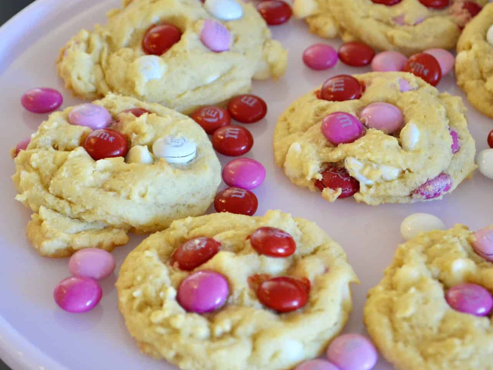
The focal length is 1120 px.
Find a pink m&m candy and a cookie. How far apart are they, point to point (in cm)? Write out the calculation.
Pink m&m candy: at (203, 291), depth ≈ 28.7 cm
Cookie: at (241, 308), depth ≈ 28.8 cm
Difference across the image ≈ 1.1 cm
Depth difference = 28.8 − 28.7 = 0.1 cm
Total distance = √(difference across the image² + depth difference²) = √(1.1² + 0.1²) = 1.1 cm
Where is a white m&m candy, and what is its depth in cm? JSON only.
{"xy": [174, 149], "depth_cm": 32.7}
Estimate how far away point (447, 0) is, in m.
0.39
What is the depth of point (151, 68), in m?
0.35
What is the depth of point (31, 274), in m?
0.31
